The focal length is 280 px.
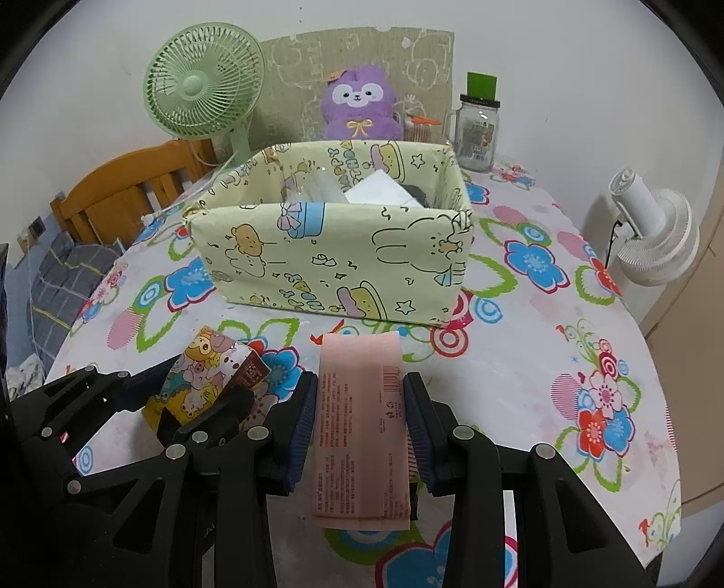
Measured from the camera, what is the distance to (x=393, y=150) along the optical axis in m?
0.240

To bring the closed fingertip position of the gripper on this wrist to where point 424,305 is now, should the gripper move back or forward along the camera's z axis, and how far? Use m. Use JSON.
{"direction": "forward", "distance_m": 0.055}

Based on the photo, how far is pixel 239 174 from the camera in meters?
0.214

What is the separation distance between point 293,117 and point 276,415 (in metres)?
0.622

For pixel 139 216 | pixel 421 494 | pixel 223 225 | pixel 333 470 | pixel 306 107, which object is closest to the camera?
pixel 333 470

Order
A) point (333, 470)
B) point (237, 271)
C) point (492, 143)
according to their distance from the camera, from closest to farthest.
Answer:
point (333, 470), point (237, 271), point (492, 143)

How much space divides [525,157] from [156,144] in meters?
0.940

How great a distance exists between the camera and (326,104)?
1.331 feet

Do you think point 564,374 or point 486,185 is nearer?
point 564,374

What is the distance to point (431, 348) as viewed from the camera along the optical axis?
19.6cm

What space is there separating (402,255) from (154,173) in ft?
2.572

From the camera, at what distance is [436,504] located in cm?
12.6

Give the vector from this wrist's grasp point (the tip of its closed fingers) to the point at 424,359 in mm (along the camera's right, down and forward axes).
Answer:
(44, -1, 61)

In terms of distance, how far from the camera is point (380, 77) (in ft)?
1.274

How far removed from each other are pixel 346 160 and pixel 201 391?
0.803 feet

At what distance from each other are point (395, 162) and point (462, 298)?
14.7 centimetres

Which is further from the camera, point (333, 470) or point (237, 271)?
point (237, 271)

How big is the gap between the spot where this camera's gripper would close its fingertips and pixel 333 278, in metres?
0.079

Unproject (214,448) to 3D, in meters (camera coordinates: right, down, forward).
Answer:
(-0.045, 0.043, 0.070)

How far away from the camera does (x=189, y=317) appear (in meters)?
0.230

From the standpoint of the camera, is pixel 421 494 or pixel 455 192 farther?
pixel 455 192

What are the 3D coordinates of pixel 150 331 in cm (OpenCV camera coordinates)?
(-20.8, 2.2, 22.0)

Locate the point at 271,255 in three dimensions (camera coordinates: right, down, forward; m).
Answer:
(-0.057, -0.035, 0.169)

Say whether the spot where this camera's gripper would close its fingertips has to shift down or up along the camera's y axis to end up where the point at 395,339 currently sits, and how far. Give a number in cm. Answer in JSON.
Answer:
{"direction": "up", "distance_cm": 2.2}

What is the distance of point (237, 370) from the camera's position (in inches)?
4.98

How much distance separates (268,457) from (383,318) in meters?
0.146

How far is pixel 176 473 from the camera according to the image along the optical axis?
0.053 metres
